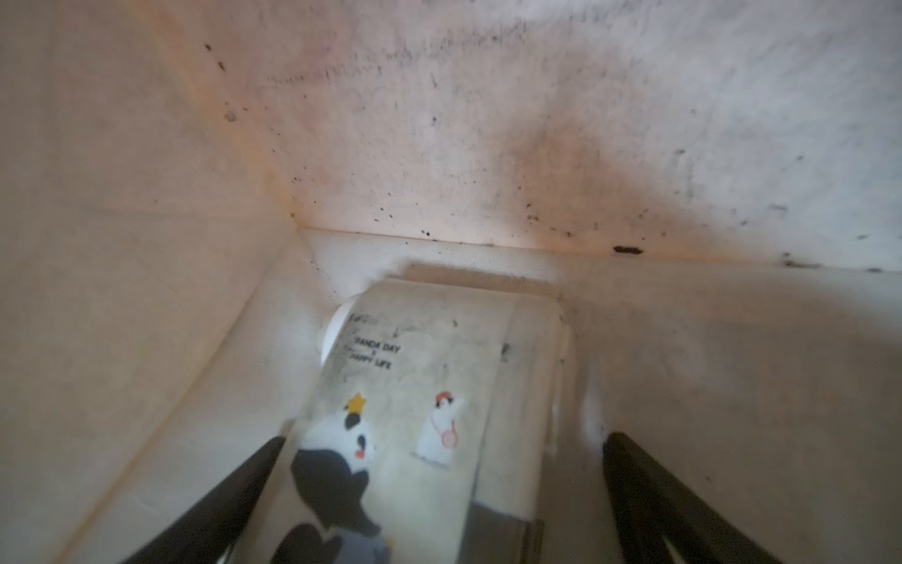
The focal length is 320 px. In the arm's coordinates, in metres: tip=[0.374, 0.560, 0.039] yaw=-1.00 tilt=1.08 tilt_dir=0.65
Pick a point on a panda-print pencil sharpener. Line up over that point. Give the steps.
Panda-print pencil sharpener: at (419, 390)
Spot straight below the gripper: (447, 458)
Error right in the picture ≈ -0.005 m
Error up in the picture ≈ 0.013 m
Picture right, in the arm's axes = (cos(yaw), sin(yaw)) = (cos(-1.00), sin(-1.00)) = (0.540, -0.841)
Picture up, in the arm's axes = (-sin(yaw), cos(yaw)) = (0.841, 0.540)
Move = error right × picture right + error up × picture up = -0.005 × (0.540, -0.841) + 0.013 × (0.841, 0.540) = (0.008, 0.011) m
New position = tip + move = (0.374, 0.560) + (0.008, 0.011) = (0.382, 0.571) m
Distance to move = √(0.008² + 0.011²) = 0.014 m
Already lined up (within 0.02 m)? 0.014 < 0.02, so yes
